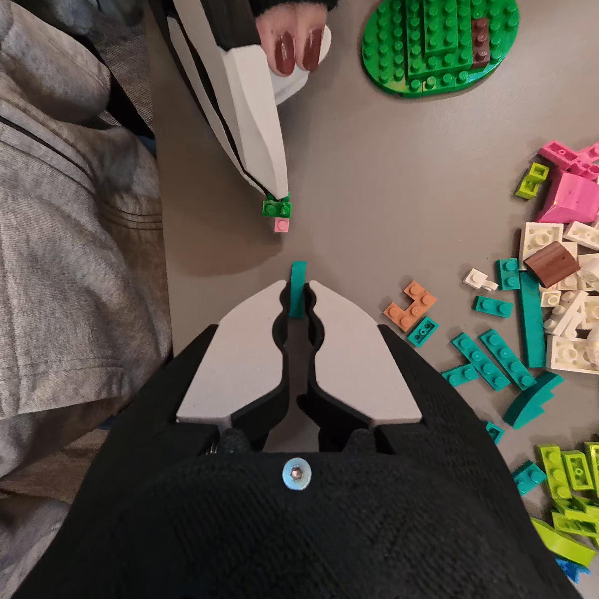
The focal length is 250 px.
| depth to pixel (181, 63) (centimeters) | 12.9 |
| range to pixel (126, 222) (centimeters) | 21.2 |
| pixel (568, 371) z-depth (centimeters) | 12.5 |
| dist pixel (181, 63) to pixel (568, 371) (centimeters) | 25.1 |
| viewer distance to pixel (253, 127) (centimeters) | 10.3 |
